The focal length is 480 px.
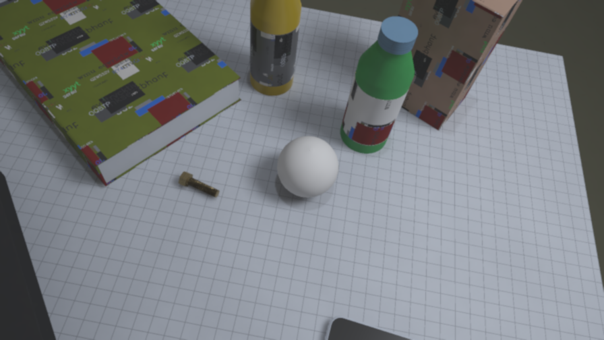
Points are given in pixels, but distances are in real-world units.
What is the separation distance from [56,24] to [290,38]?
0.25 m

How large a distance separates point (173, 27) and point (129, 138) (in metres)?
0.15

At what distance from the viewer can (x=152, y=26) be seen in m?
0.51

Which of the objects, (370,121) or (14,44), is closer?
(370,121)

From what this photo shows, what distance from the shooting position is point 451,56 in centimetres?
44.1

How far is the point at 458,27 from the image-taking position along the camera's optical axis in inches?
16.41

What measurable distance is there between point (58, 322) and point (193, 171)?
0.558ft

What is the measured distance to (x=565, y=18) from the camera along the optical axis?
1775 millimetres

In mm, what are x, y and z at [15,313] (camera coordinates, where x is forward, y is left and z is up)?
(346, 207, -104)

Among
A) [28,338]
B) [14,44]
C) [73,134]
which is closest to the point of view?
[28,338]

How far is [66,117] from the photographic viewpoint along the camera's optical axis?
43.9cm

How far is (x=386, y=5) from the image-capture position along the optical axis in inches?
67.68

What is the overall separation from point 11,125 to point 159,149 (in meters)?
0.15

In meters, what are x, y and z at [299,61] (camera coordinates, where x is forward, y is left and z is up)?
(0.551, 0.003, 0.125)

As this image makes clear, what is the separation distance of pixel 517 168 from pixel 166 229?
1.173 ft

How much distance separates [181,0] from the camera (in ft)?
1.92

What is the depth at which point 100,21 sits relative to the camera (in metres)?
0.51

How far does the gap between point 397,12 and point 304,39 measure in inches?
49.27

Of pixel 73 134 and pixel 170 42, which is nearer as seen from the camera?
pixel 73 134

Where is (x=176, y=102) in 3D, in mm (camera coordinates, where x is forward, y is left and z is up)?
(459, 120, 65)

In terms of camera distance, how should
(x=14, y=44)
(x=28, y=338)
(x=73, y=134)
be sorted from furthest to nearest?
(x=14, y=44)
(x=73, y=134)
(x=28, y=338)

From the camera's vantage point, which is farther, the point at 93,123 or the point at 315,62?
the point at 315,62

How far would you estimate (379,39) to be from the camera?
38.7cm
